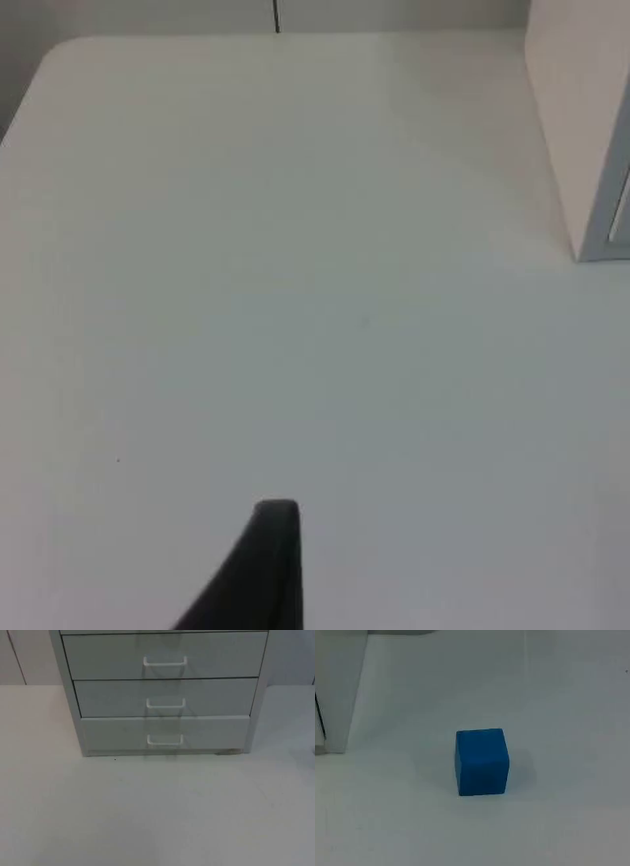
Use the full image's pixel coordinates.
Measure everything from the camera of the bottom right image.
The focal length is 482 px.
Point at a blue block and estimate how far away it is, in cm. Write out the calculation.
Position in the image: (482, 761)
Opposite edges: (480, 729), (483, 795)
Size in pixels = sqrt((483 - 480)**2 + (795 - 729)**2) = 66 px
Real size ~ 6.9 cm
Depth = focal length * real size / size in pixels = 482 * 6.9 / 66 = 50.4 cm
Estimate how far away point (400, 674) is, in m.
0.660
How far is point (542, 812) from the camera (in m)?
0.497
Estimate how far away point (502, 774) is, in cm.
48.9
